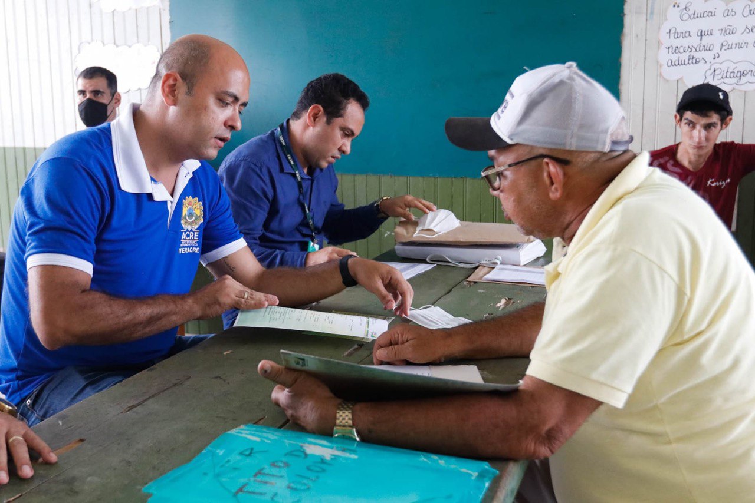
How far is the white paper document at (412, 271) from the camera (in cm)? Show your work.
Endpoints: (384, 262), (435, 264)
Actual span ~ 20.5 cm
Span in pixels = sqrt((435 - 384)**2 + (264 - 262)**2) = 51 px
Focal length ~ 660 px
Depth = focal length * actual span / span in pixels = 660 * 20.5 / 51 = 265.3 cm
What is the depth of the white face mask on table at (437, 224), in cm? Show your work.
Endpoints: (414, 236), (459, 219)
Actual span ~ 20.7 cm
Span in pixels = sqrt((459 - 414)**2 + (236 - 219)**2) = 48 px
Depth = focal length * actual span / span in pixels = 660 * 20.7 / 48 = 284.6 cm
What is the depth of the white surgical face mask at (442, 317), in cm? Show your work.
Endpoints: (407, 316), (471, 321)
Actual span ~ 18.5 cm
Span in pixels = sqrt((471 - 407)**2 + (321 - 316)**2) = 64 px
Depth = focal length * actual span / span in pixels = 660 * 18.5 / 64 = 190.8 cm
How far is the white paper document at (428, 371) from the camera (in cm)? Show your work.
Endpoints: (373, 366), (480, 374)
Actual span ~ 23.0 cm
Span in pixels = sqrt((480 - 373)**2 + (374 - 366)**2) = 107 px
Depth = focal length * actual span / span in pixels = 660 * 23.0 / 107 = 141.9 cm
